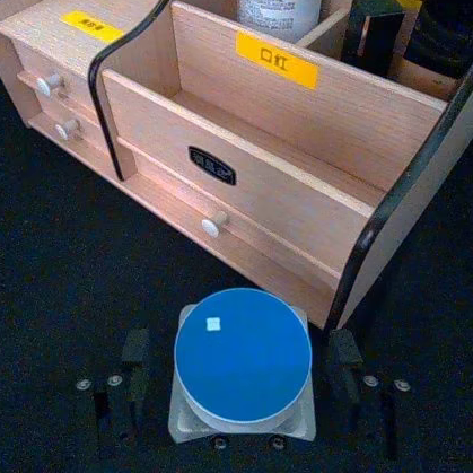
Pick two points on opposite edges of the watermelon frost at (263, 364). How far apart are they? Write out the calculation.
Actual span ≈ 5.2 cm
Opposite edges: (174, 366), (312, 363)
Apparent span = √((312 - 174)² + (366 - 363)²) = 138 px
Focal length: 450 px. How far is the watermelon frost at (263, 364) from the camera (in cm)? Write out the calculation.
Distance from the camera = focal length × actual span / apparent span = 450 × 5.2 / 138 = 17.0 cm
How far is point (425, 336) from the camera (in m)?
0.227
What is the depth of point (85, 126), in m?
0.305
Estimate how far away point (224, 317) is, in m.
0.180
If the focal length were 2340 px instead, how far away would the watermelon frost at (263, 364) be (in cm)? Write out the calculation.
Distance from the camera = focal length × actual span / apparent span = 2340 × 5.2 / 138 = 88.2 cm
